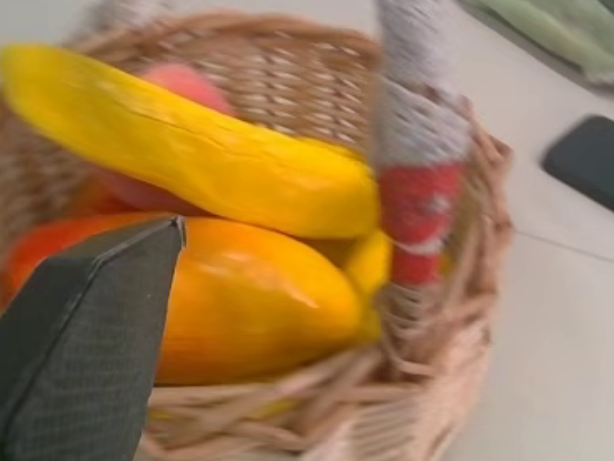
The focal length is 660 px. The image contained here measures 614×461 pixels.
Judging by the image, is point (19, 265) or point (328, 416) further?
point (19, 265)

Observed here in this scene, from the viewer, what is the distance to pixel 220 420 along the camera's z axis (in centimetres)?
16.0

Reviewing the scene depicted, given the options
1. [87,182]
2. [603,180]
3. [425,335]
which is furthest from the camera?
[603,180]

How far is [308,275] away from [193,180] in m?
0.05

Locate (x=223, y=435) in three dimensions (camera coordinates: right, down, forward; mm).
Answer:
(-19, 48, 162)

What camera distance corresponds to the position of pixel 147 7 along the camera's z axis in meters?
0.28

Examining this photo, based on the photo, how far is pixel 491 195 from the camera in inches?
8.88

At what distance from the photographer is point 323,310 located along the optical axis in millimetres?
212

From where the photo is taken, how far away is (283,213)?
0.24m

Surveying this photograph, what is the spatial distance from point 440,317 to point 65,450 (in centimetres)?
12.1

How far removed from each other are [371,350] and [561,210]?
9.12 inches

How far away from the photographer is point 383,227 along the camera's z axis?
0.15m

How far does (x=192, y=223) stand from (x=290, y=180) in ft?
0.12

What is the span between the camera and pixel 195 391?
0.536 ft

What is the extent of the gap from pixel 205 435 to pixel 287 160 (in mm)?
103

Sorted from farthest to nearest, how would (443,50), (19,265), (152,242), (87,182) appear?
(87,182) > (19,265) > (443,50) > (152,242)

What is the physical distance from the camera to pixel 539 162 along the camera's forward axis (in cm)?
39.4

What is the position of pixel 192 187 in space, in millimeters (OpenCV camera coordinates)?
(-39, -15, 228)

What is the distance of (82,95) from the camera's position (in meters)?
0.22

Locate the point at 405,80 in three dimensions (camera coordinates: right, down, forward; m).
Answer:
(0.020, -0.030, 0.128)

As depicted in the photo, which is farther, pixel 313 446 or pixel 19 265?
pixel 19 265

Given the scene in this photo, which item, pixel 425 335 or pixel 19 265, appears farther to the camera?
pixel 19 265
